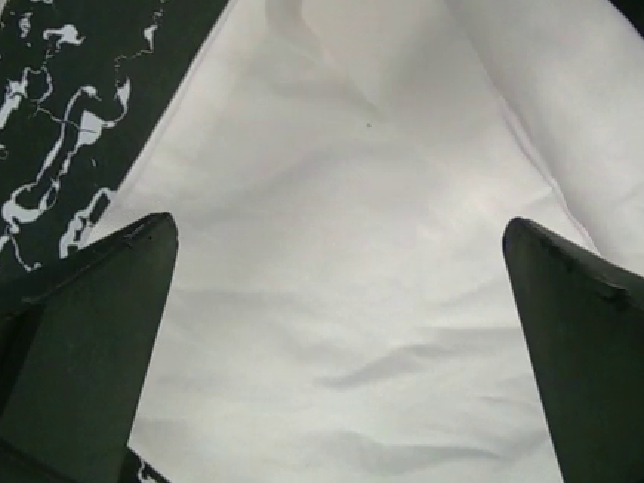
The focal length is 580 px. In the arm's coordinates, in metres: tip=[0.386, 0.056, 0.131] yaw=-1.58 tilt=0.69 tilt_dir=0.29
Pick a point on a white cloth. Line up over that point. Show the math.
White cloth: at (406, 83)
Where the gripper would land: (402, 149)
Error right in the picture ≈ 0.001 m
Error up in the picture ≈ 0.030 m
Picture right, in the arm's axes = (cos(yaw), sin(yaw)) = (cos(-1.58), sin(-1.58)) = (-0.009, -1.000)
Picture up, in the arm's axes = (-sin(yaw), cos(yaw)) = (1.000, -0.009)
Move = error right * picture right + error up * picture up = 0.001 * (-0.009, -1.000) + 0.030 * (1.000, -0.009) = (0.030, -0.001) m
Target = tip + move = (0.386, 0.056) + (0.030, -0.001) = (0.416, 0.055) m
Length of the move = sqrt(0.030^2 + (-0.001)^2) = 0.030 m
Lined up before the move (within 0.02 m)? 0.030 >= 0.02, so no
